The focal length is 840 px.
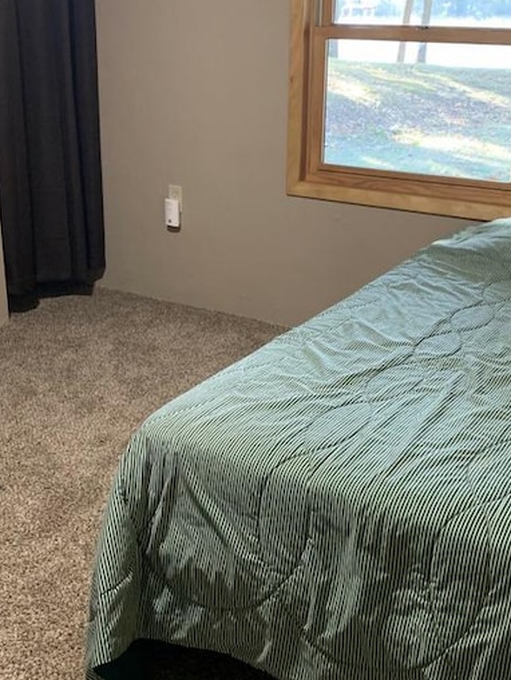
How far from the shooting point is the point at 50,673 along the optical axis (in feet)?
5.67

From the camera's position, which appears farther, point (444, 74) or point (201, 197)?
point (201, 197)

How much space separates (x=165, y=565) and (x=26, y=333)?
2.18 m

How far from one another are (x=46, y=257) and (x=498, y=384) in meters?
2.53

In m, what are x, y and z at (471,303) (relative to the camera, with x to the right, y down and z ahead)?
(0.56, -0.09, 2.16)

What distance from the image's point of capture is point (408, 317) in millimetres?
2056

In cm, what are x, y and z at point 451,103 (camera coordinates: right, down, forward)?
(74, -89, 312)

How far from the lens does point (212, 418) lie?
154 cm

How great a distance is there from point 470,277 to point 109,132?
2.05m

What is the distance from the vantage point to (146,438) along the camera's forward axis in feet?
5.00

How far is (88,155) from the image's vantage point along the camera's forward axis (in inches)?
148

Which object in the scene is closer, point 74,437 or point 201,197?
point 74,437

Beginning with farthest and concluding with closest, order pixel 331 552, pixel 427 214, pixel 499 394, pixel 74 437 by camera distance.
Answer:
pixel 427 214, pixel 74 437, pixel 499 394, pixel 331 552

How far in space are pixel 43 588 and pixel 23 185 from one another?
2.05 metres

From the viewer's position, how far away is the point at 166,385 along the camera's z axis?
3031 millimetres

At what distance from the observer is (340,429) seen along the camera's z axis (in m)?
1.50

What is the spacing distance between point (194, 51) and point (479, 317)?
1985 millimetres

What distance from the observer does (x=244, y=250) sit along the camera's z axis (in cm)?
363

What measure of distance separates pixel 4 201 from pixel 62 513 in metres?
1.68

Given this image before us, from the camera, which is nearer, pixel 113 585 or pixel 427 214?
pixel 113 585

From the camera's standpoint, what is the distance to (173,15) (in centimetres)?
347

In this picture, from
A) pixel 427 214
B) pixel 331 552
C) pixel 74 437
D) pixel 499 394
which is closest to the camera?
pixel 331 552

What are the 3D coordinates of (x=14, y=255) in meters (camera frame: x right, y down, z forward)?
(-1.02, -0.36, 3.59)
